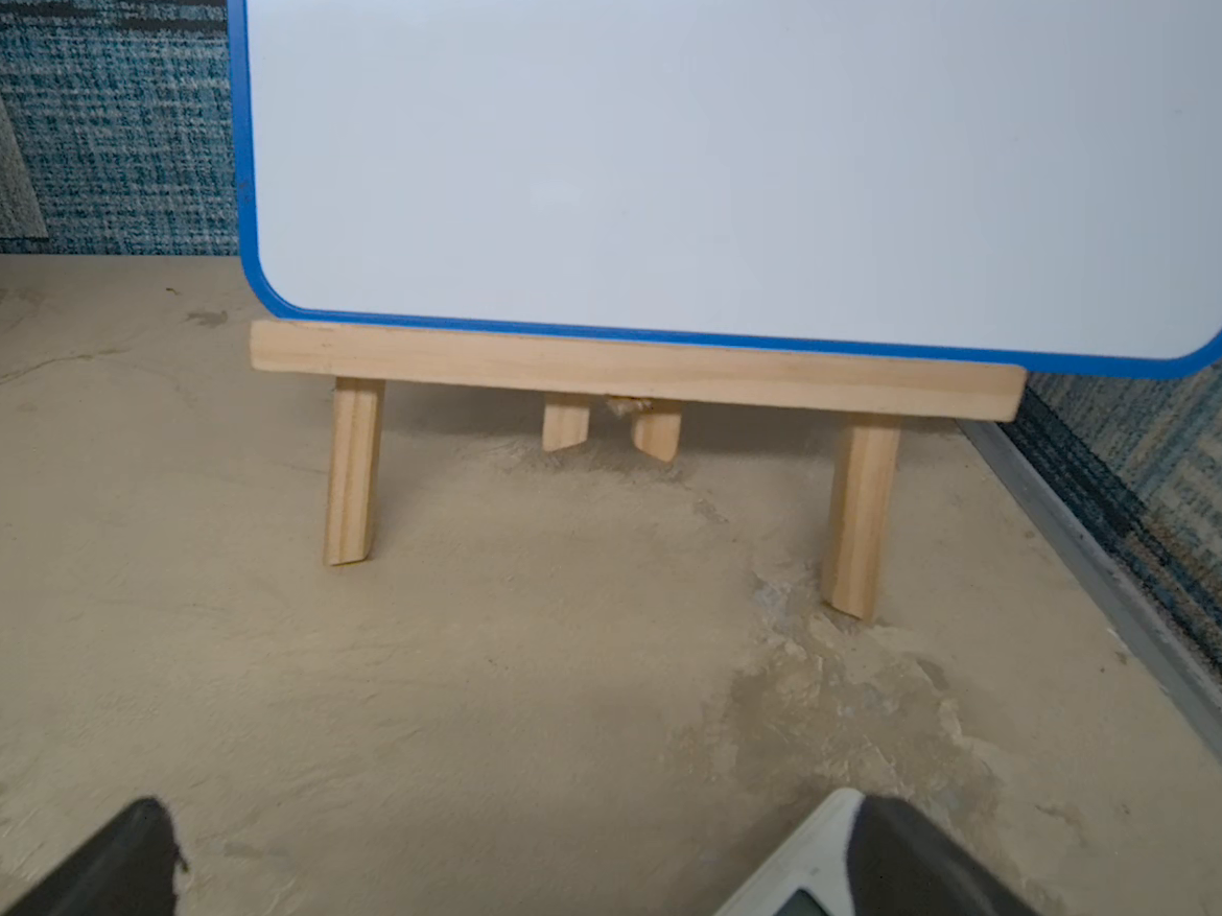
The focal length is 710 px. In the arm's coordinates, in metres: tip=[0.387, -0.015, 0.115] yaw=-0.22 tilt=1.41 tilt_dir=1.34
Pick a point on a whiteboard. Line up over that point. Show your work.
Whiteboard: at (888, 89)
Where the gripper would land: below the image
Gap right in the image ≈ 0.099 m
Gap up in the image ≈ 0.165 m
Image right, in the arm's axes = (cos(yaw), sin(yaw)) = (cos(-0.22), sin(-0.22)) = (0.976, -0.218)
Image up, in the arm's axes = (-sin(yaw), cos(yaw)) = (0.218, 0.976)
Move = gap right * image right + gap up * image up = 0.099 * (0.976, -0.218) + 0.165 * (0.218, 0.976) = (0.133, 0.139) m
Goal = tip + move = (0.387, -0.015) + (0.133, 0.139) = (0.520, 0.124) m
Length of the move = sqrt(0.133^2 + 0.139^2) = 0.192 m
Lined up to begin with (within 0.02 m)? 0.192 >= 0.02, so no
